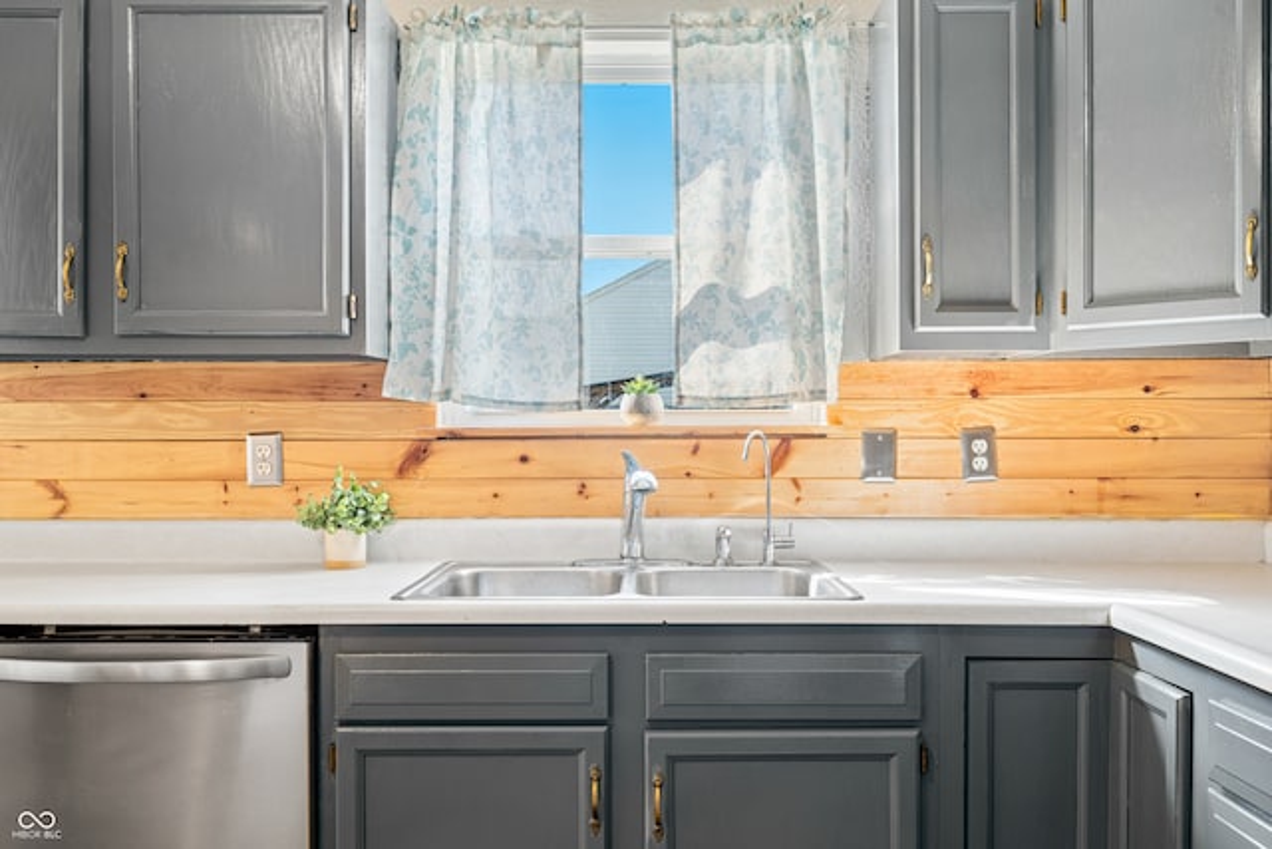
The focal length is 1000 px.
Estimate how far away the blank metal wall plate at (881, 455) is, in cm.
236.3
